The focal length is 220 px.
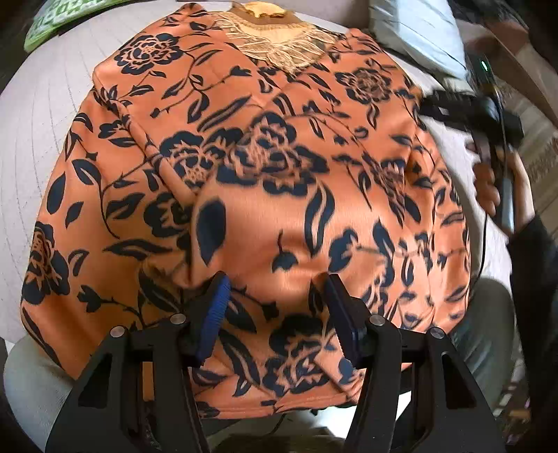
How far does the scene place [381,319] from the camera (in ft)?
0.241

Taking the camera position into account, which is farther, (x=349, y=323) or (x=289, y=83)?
(x=289, y=83)

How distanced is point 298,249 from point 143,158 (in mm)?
128

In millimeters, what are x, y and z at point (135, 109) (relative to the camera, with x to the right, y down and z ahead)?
(-118, -99, 131)

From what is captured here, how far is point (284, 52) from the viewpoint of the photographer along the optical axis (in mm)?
217

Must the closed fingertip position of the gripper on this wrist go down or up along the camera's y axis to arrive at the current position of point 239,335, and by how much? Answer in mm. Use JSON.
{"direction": "down", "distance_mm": 24}

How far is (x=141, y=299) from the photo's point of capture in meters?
0.109

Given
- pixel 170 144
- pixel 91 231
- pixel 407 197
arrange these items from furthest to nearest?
pixel 407 197, pixel 170 144, pixel 91 231

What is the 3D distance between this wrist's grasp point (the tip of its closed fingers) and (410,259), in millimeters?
107

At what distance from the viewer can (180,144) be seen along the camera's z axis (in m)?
0.134

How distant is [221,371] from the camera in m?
0.106

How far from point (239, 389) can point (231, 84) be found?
23.3 cm

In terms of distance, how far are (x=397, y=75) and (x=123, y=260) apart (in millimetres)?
386

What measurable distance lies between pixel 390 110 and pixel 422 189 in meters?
0.113

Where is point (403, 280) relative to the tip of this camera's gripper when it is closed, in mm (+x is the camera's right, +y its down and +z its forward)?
(97, 5, 9)

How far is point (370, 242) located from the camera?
4.98 inches

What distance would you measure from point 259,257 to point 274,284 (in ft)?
0.052

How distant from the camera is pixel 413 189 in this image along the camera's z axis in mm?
175

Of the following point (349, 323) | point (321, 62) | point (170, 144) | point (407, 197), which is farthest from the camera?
point (321, 62)

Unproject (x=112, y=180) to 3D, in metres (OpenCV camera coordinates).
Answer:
(-0.116, -0.034, 0.118)

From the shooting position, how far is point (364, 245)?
12.4cm

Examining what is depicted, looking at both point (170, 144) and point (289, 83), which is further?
point (289, 83)

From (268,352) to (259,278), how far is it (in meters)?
0.046

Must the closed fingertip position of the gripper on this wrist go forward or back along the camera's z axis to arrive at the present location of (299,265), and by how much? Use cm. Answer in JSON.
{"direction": "back", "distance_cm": 2.1}

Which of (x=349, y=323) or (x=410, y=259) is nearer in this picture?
(x=349, y=323)

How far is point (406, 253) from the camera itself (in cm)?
14.3

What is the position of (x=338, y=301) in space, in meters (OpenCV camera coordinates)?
(0.028, 0.033, 0.090)
